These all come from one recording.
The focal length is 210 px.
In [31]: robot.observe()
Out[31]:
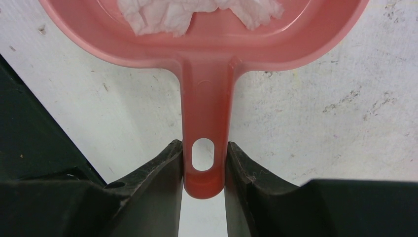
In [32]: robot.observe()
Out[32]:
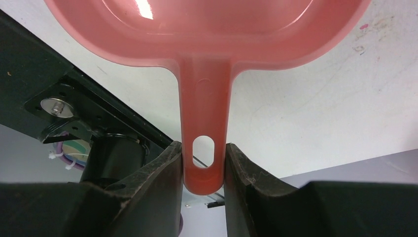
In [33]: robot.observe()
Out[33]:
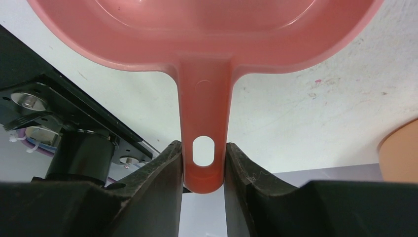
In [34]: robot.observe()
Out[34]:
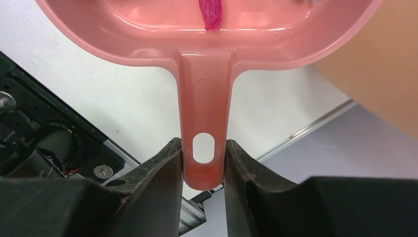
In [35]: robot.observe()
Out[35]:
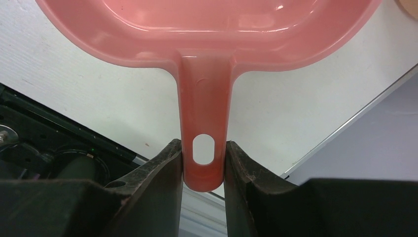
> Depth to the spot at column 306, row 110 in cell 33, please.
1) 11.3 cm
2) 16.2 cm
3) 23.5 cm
3
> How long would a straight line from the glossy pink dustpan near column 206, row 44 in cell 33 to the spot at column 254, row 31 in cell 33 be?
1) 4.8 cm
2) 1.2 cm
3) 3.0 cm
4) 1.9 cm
3
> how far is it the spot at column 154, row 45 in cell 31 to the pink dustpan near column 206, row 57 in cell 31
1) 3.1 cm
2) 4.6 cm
1
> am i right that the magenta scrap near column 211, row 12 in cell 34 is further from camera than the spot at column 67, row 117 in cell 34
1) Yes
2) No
2
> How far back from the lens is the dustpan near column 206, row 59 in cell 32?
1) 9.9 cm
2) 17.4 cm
1
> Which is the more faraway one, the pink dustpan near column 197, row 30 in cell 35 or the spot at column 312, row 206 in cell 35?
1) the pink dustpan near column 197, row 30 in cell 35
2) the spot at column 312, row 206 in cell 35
1
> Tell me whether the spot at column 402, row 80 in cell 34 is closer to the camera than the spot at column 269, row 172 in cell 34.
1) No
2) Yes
1
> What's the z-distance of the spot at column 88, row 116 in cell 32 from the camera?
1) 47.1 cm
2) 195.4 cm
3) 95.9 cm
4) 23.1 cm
4
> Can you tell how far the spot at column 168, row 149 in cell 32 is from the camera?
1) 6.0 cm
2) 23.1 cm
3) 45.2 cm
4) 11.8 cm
4
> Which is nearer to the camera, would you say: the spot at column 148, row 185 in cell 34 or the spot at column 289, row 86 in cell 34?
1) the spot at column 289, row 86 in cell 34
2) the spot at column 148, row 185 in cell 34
2
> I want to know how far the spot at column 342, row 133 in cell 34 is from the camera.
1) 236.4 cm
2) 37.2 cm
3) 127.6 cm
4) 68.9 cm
2
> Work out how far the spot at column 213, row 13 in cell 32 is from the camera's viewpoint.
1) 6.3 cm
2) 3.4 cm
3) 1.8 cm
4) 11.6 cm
4
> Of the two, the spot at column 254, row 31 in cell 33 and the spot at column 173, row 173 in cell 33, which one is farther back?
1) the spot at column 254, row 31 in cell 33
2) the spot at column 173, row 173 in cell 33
1
